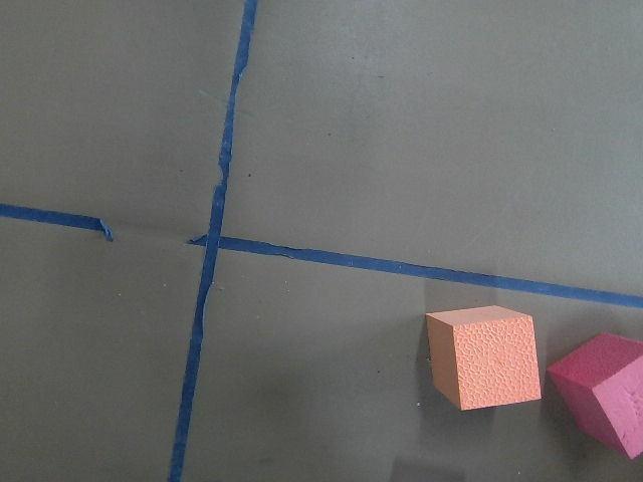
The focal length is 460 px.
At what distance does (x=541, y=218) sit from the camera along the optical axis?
1.293 feet

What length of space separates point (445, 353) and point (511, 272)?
0.100 meters

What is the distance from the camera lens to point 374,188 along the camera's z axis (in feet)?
1.258

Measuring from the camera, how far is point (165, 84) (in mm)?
371

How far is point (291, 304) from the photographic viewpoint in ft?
1.238

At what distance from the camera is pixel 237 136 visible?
1.232 feet

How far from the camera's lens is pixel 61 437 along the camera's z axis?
362 millimetres

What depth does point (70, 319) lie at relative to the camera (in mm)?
364

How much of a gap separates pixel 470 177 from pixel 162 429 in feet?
1.063

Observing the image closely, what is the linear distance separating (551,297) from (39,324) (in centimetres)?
41.6

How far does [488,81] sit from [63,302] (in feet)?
1.278

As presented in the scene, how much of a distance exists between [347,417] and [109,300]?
0.696ft

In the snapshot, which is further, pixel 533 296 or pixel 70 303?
pixel 533 296

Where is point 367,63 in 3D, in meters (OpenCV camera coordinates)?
(0.037, -0.145, 0.384)

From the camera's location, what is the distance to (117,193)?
367mm

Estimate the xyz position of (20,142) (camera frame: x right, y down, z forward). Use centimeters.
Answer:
(-23.6, -7.6, 36.2)

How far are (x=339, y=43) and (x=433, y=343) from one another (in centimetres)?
25.7

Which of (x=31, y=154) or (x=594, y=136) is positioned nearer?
(x=31, y=154)

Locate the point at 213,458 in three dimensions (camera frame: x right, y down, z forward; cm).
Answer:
(-8.7, 17.5, 37.1)

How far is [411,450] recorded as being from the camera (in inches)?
15.09
